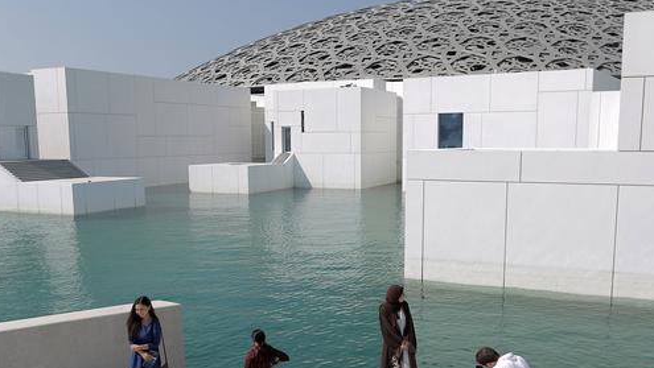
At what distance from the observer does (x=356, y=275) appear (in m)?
11.4

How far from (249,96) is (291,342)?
97.5 ft

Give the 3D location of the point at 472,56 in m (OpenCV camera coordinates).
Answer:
(11.11, -9.79, 43.58)

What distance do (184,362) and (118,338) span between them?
0.86 m

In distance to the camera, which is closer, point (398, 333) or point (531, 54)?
point (398, 333)

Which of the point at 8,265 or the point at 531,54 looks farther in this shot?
the point at 531,54

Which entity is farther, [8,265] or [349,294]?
[8,265]

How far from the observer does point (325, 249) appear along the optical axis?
13806 mm

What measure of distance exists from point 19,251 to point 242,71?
124 ft

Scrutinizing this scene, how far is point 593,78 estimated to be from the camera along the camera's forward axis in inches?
898

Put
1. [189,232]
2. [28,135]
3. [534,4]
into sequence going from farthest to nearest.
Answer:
[534,4] > [28,135] > [189,232]

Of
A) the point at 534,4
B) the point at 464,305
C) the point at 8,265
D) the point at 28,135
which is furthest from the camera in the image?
the point at 534,4

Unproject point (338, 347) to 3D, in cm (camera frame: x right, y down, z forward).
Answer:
(16, 220, 765)

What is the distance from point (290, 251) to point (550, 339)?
7.03m

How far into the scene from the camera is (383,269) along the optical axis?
11818 millimetres

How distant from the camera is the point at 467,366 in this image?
23.1 feet

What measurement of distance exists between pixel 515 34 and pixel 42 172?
37.7m

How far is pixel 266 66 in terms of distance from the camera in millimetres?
49375

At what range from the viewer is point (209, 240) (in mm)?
15052

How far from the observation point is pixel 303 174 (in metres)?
29.7

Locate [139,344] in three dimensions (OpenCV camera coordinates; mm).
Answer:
(-1687, 1452, 5190)

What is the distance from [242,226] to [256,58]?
3797 centimetres

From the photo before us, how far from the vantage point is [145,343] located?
205 inches
